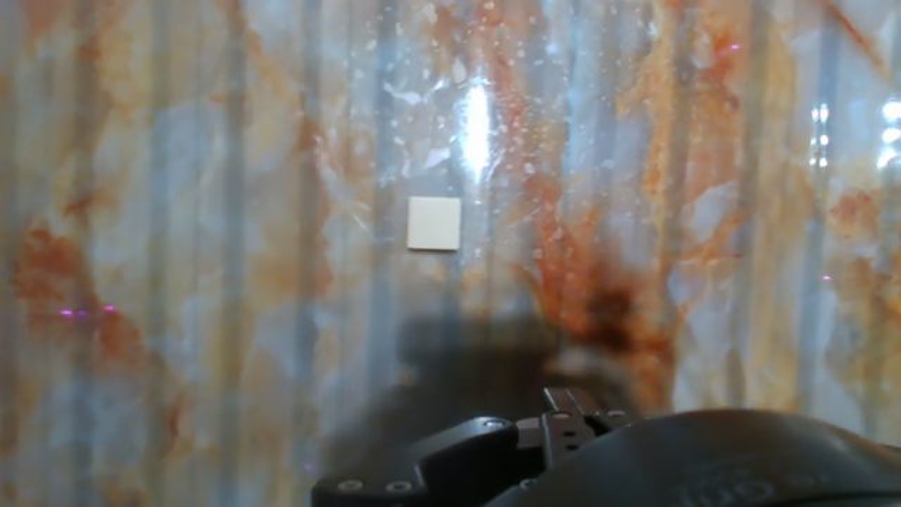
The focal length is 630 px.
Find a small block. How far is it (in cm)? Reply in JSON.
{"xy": [432, 217], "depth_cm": 36.6}
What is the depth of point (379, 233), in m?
0.395
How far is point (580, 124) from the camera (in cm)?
39.3
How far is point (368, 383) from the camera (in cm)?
40.1
